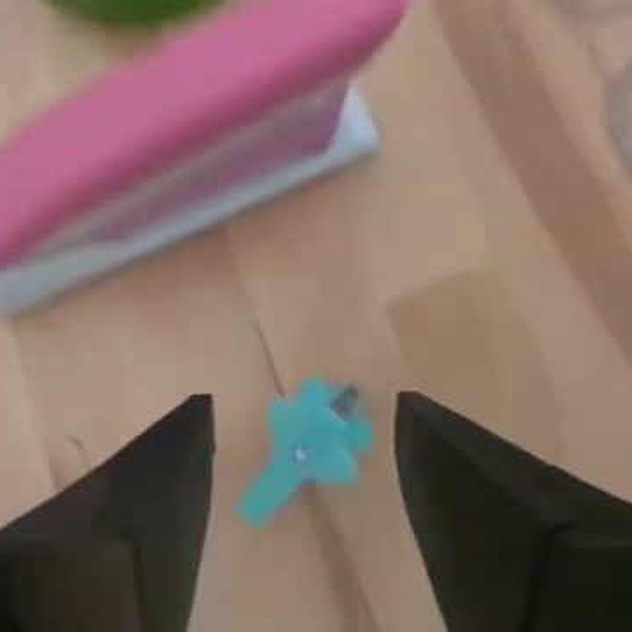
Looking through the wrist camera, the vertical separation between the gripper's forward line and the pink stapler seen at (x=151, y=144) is 4.5 cm up.
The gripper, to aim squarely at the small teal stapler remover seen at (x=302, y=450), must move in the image down.
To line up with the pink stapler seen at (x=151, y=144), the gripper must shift left.
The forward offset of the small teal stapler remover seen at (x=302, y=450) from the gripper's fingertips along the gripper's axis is 7.5 cm.
